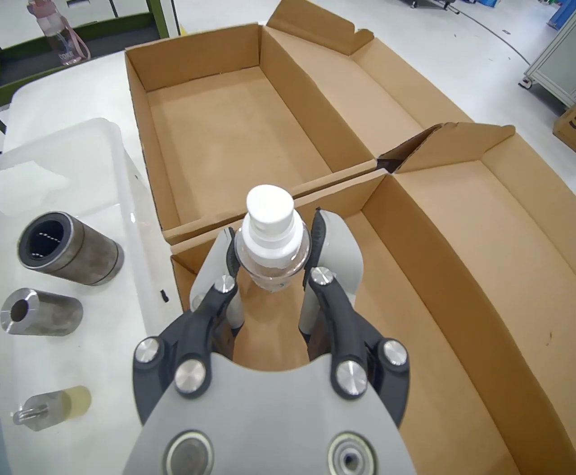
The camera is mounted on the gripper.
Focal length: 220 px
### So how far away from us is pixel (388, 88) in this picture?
37.8 centimeters

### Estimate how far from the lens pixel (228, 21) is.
174.9 centimeters

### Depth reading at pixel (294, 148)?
29.7 centimeters

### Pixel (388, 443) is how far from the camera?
4.5 centimeters

